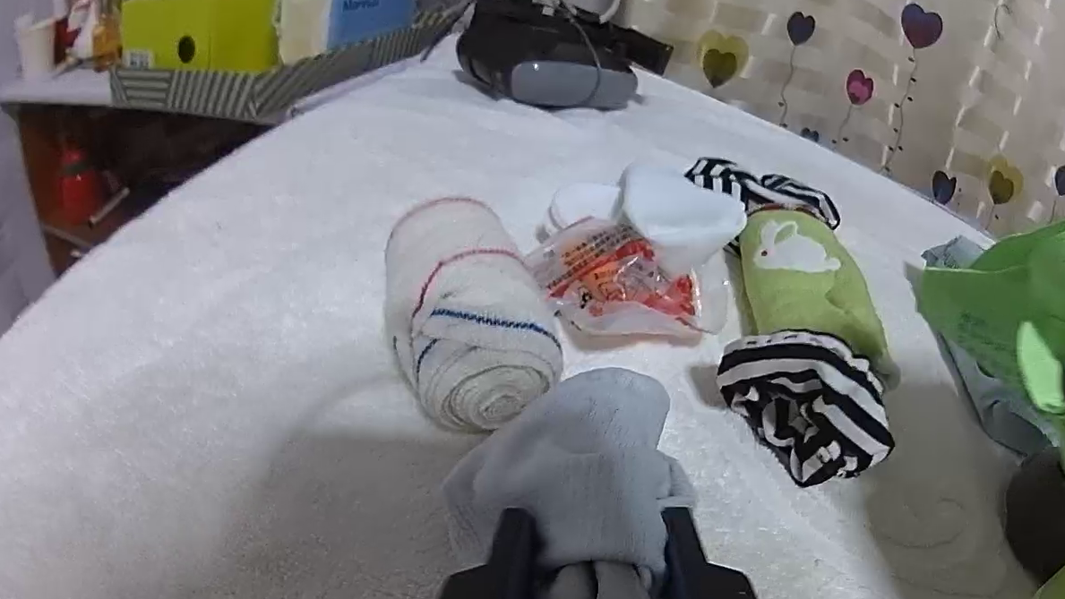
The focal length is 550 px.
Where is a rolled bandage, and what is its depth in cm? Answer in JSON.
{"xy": [467, 320], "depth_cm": 13.9}
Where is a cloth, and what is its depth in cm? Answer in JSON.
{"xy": [1042, 303], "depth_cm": 10.2}
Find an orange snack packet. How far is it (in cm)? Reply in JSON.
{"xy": [620, 287], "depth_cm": 20.1}
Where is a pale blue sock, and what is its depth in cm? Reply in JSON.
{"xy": [585, 445], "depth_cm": 11.9}
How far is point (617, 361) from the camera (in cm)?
20.2
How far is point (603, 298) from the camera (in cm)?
20.1
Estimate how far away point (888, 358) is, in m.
0.20
